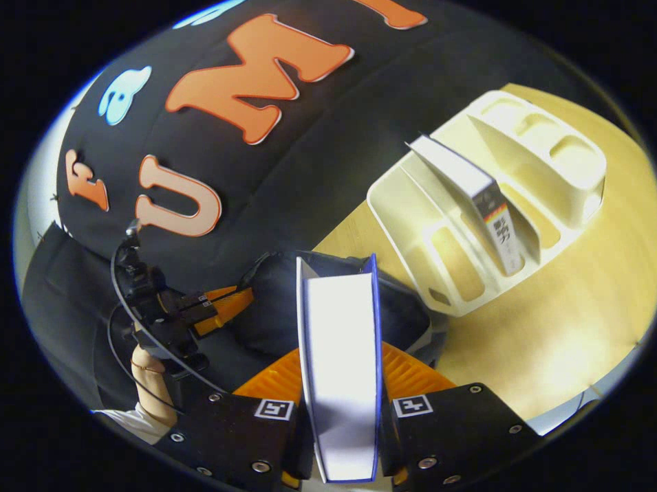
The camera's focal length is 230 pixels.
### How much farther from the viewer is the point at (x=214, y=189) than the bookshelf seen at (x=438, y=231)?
approx. 10.1 centimetres

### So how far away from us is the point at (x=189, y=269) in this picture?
approx. 70.4 centimetres

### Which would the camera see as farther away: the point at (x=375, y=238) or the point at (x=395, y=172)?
the point at (x=375, y=238)

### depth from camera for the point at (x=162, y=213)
approx. 53.2 centimetres

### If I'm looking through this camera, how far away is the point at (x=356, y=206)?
approx. 72.3 centimetres

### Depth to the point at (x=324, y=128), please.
approx. 47.9 centimetres

